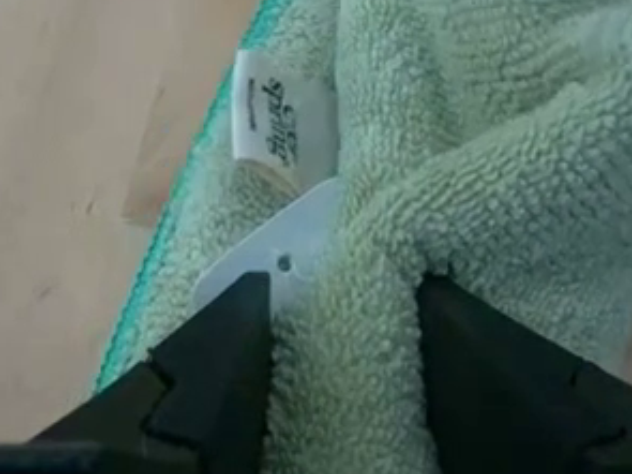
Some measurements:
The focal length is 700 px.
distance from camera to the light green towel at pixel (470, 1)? 117 mm
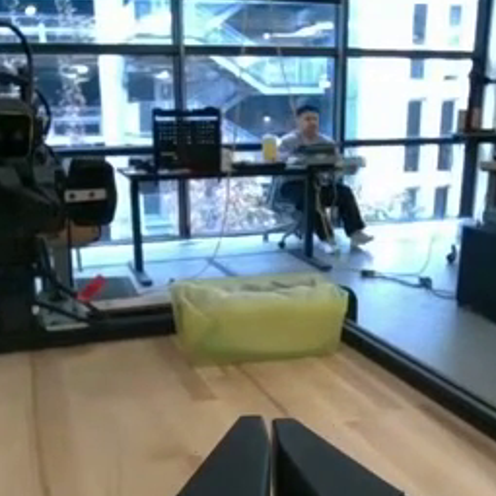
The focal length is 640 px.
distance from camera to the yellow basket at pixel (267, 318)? 673 mm
